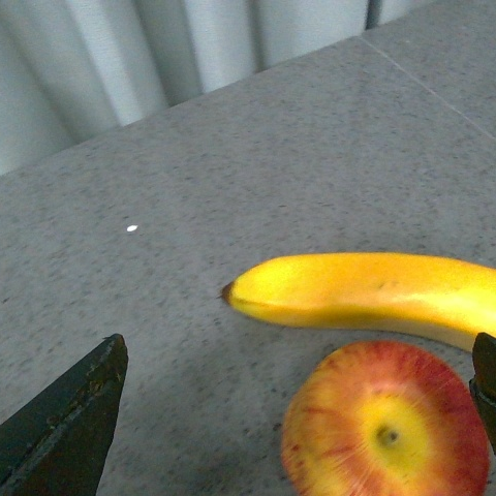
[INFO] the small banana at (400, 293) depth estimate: 18.8 cm
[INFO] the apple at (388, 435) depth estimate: 12.8 cm
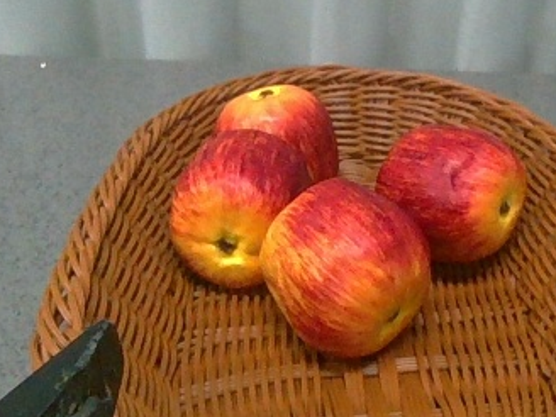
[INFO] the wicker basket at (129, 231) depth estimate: 30.9 cm
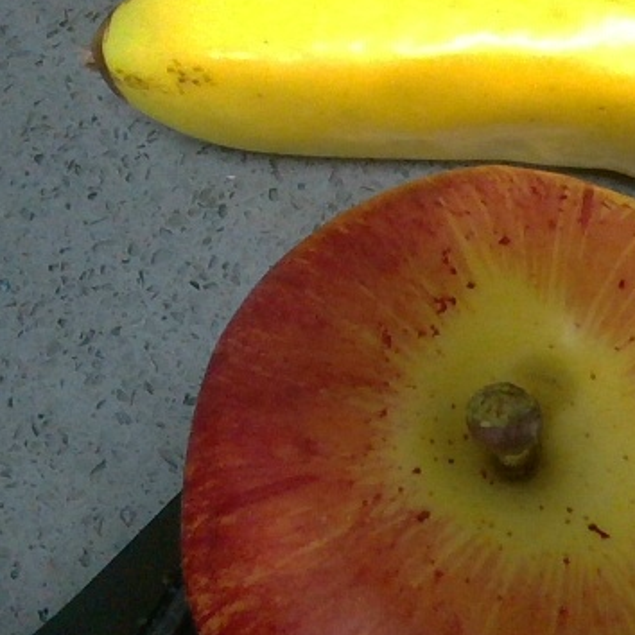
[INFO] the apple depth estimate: 6.7 cm
